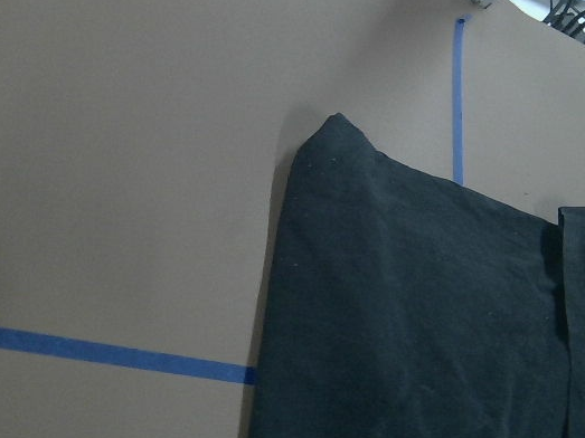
pixel (225,188) observed depth:
33.4 cm.
real distance pixel (299,117) to pixel (459,105):
15.7 cm.
pixel (506,216) depth estimate:
42.2 cm.
camera range to pixel (286,372):
29.7 cm.
pixel (459,105)/pixel (303,330) closer to camera:
Pixel (303,330).
